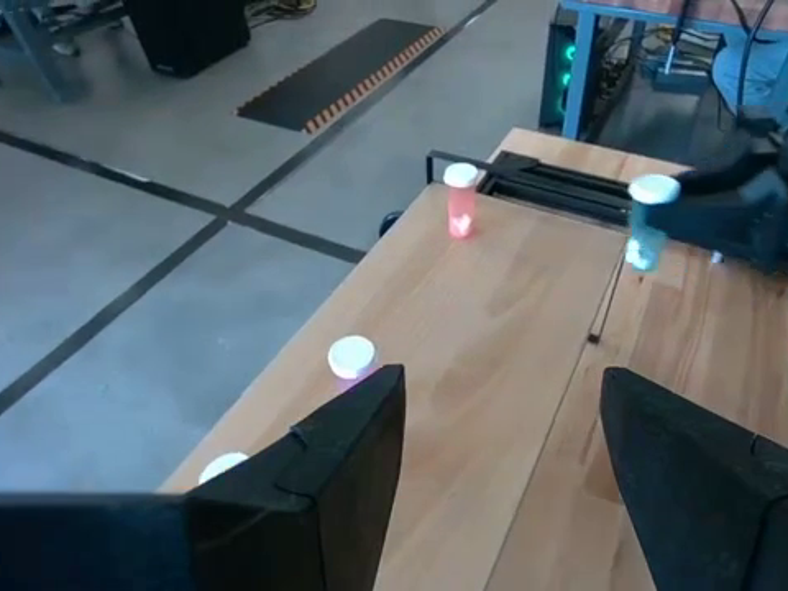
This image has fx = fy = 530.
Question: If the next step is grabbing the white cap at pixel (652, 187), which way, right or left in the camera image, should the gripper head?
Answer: right

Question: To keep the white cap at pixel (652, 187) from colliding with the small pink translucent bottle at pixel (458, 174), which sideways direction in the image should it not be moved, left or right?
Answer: left

